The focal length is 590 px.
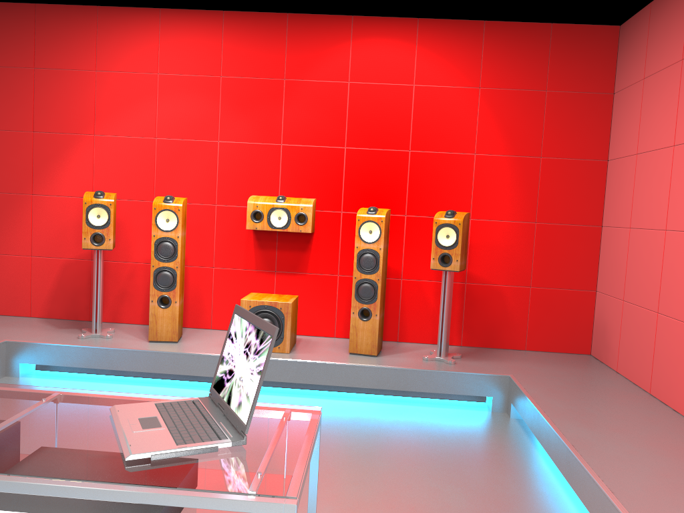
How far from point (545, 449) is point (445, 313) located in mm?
1299

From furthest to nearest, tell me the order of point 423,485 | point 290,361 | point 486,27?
point 486,27 → point 290,361 → point 423,485

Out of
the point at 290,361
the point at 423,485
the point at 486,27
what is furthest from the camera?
the point at 486,27

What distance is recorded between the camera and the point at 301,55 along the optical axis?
15.0ft

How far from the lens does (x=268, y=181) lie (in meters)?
4.65

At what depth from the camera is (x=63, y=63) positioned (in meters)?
4.68

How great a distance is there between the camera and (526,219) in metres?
4.56

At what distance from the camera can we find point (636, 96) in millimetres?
4063

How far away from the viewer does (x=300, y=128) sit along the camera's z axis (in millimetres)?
4610

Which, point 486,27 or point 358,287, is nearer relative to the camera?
point 358,287

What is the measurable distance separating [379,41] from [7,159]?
3.11m

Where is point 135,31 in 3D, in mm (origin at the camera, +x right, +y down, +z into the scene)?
(-1609, -1760, 4624)

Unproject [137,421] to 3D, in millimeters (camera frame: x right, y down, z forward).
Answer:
(-508, 410, 1470)

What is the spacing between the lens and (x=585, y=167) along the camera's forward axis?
4.51 metres

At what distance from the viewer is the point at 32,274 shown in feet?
15.8

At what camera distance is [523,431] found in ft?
11.7

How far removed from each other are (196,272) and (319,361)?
1.40 m

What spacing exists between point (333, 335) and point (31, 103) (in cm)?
303

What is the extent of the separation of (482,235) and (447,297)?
0.74 m

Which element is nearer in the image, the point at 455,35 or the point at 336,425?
the point at 336,425

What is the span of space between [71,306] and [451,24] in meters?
3.74

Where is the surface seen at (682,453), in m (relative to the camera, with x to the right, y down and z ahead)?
(1.55, 0.89, 2.69)
